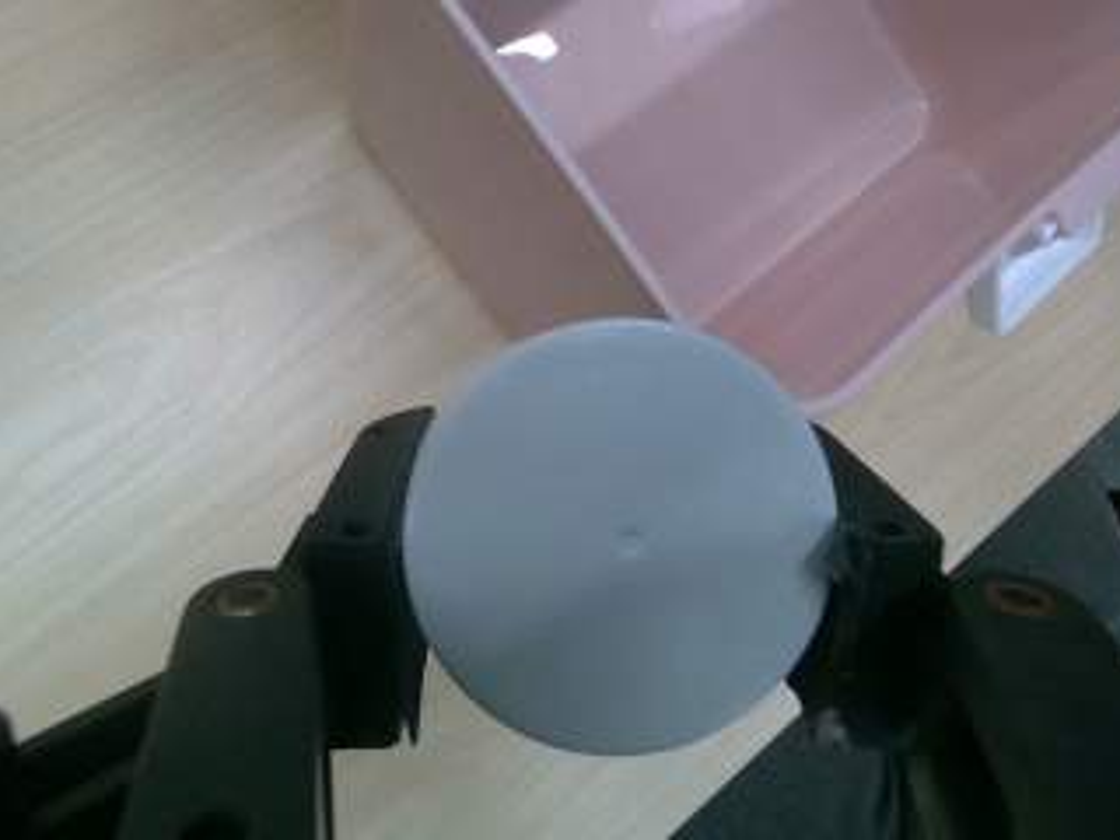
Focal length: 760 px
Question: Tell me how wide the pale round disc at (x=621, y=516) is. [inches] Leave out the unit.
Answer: 1.7

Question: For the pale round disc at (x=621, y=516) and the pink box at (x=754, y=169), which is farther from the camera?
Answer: pink box

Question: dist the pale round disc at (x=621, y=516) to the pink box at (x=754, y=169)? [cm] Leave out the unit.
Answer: 25.7

